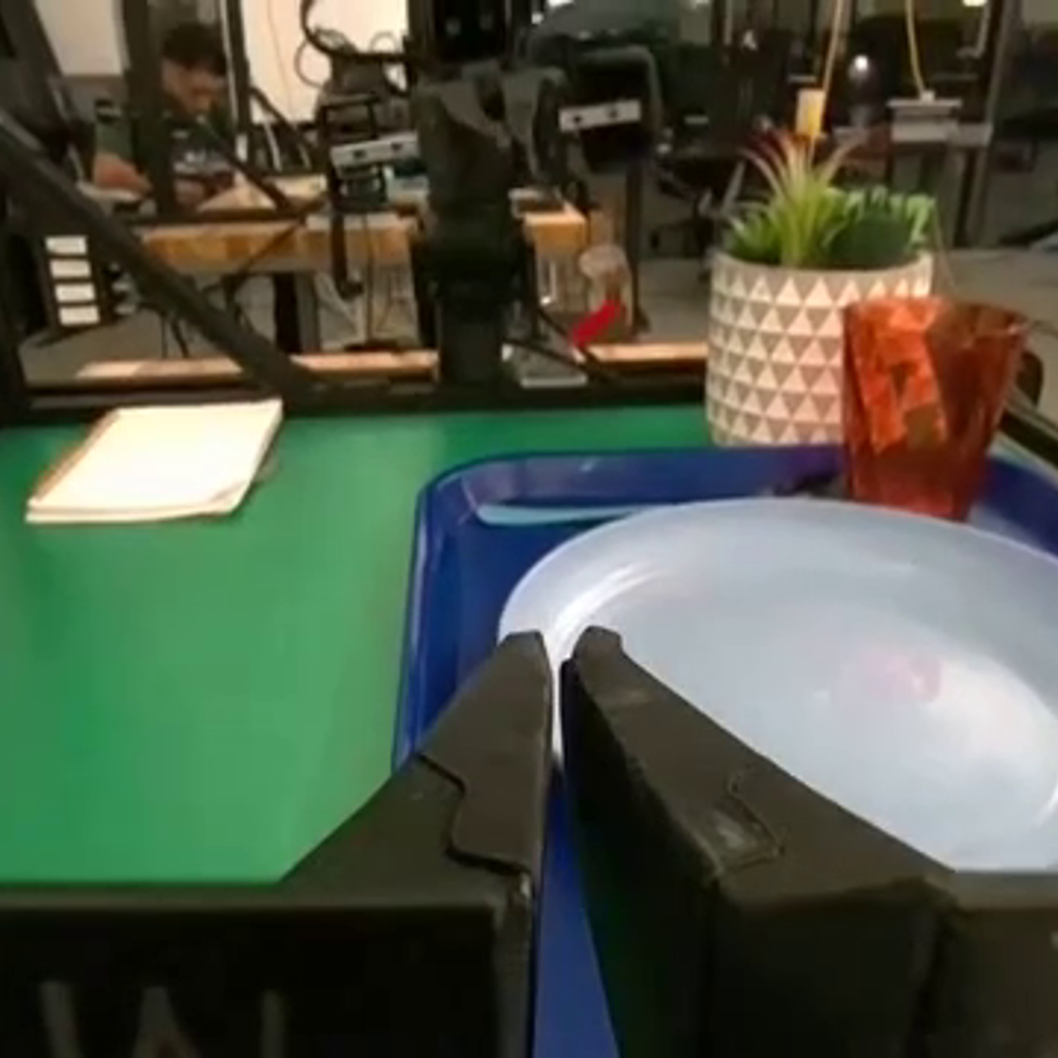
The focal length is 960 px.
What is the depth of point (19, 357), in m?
0.71
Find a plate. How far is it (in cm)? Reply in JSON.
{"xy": [927, 665], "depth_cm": 39.0}
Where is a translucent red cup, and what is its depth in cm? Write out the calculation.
Location: (933, 348)
Edge pixels: (846, 391), (999, 417)
Span in pixels = sqrt((999 - 846)**2 + (417 - 391)**2) = 155 px
Actual span ~ 7.4 cm
Distance = focal length * actual span / span in pixels = 960 * 7.4 / 155 = 45.8 cm
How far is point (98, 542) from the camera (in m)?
0.53
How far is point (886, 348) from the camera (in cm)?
48.0
